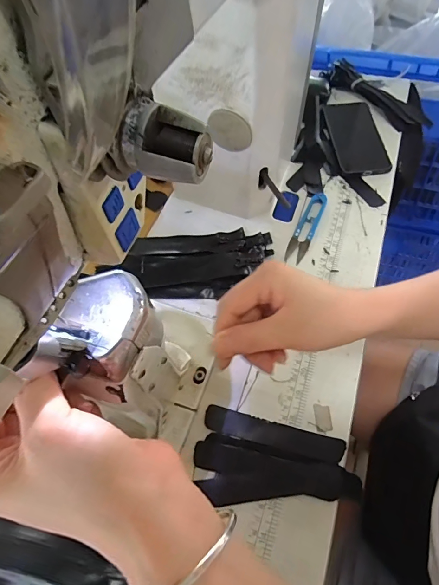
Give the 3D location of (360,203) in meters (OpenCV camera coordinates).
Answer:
(0.198, -0.124, 0.467)

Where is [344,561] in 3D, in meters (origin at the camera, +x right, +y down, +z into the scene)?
(0.154, 0.324, 0.421)

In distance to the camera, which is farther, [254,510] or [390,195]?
[390,195]

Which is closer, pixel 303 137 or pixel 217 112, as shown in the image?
pixel 217 112

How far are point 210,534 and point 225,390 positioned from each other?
186mm

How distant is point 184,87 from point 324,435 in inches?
14.10

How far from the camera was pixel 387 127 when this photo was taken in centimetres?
52.9

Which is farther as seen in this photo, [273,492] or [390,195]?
[390,195]

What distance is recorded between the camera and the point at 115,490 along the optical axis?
17.8 centimetres

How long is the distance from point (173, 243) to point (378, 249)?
0.258m

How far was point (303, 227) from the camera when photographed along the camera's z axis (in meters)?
0.465

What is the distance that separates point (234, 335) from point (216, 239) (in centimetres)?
22.8

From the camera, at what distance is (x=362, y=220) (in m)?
0.454

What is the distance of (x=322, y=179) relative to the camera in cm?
50.4

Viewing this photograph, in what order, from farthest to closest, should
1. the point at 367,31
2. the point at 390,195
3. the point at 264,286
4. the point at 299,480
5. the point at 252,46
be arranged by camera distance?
the point at 367,31 → the point at 390,195 → the point at 299,480 → the point at 252,46 → the point at 264,286

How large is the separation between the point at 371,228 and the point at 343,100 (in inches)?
10.89

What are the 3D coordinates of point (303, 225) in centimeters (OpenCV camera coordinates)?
(11.6, -9.1, 46.7)

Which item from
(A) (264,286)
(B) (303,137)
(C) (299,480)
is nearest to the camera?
(A) (264,286)

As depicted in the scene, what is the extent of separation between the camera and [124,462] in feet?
0.611

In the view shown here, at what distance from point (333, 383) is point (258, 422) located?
86 millimetres

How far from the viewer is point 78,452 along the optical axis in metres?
0.183

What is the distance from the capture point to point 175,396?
37.2 centimetres

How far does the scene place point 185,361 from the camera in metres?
0.388
